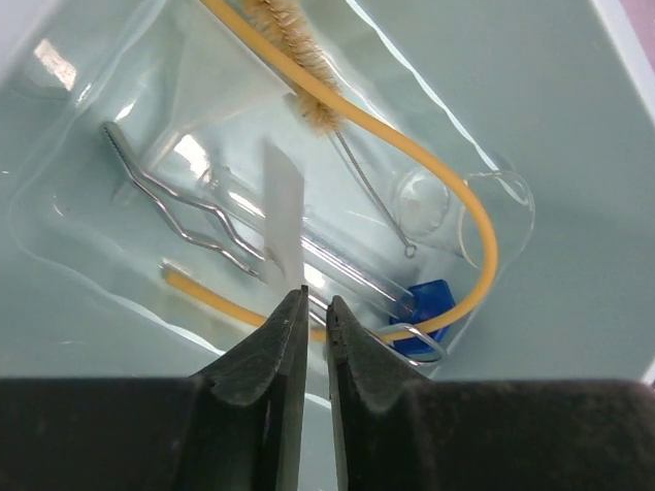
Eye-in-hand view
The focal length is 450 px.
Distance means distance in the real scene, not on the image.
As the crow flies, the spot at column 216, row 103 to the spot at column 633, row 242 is 24.0 centimetres.
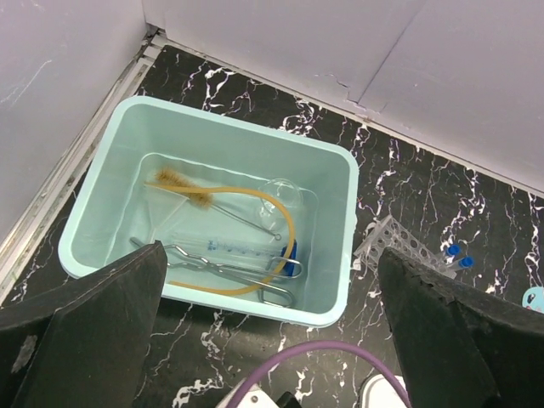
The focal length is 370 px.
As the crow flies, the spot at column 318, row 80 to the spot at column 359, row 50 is 9.3 centimetres.
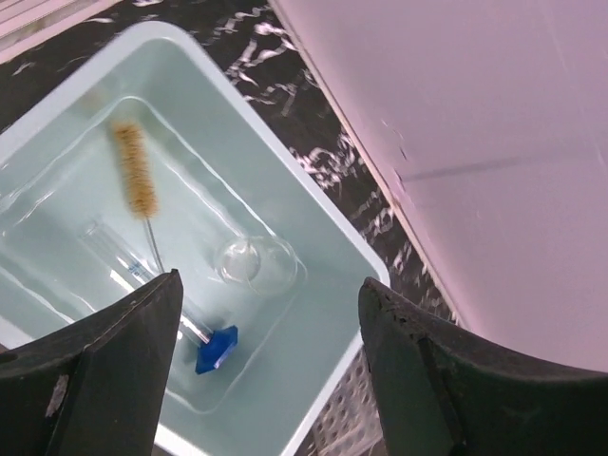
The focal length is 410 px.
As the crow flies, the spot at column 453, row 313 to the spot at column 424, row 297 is 6.5 centimetres.
